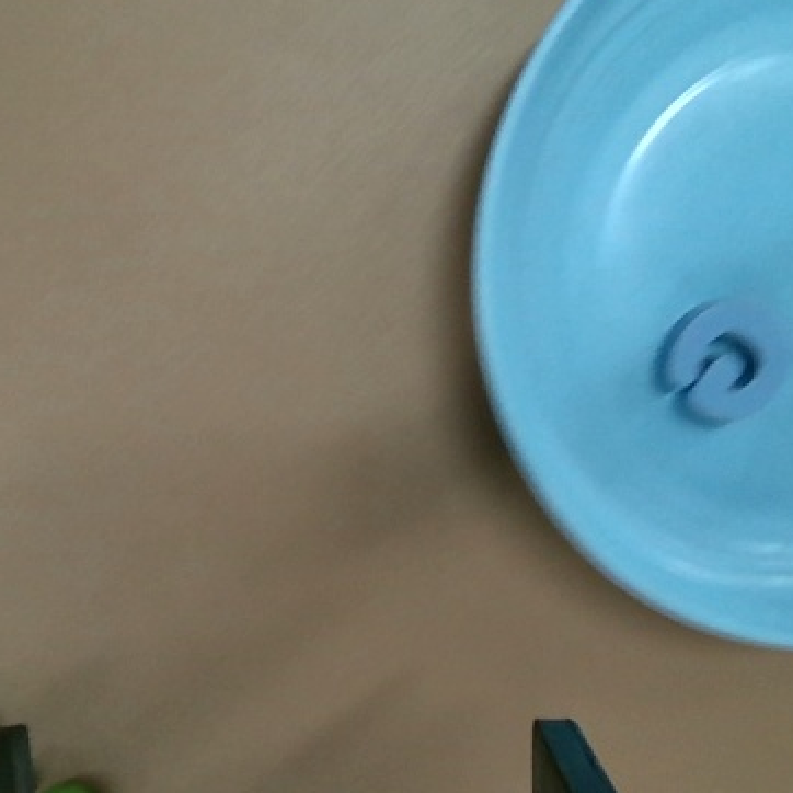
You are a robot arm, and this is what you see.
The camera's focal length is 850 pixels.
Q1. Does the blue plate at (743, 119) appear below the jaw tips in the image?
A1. no

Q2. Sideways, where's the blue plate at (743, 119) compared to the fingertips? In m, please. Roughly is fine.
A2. right: 0.12 meters

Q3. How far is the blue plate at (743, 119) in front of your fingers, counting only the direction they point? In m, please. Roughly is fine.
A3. 0.07 meters

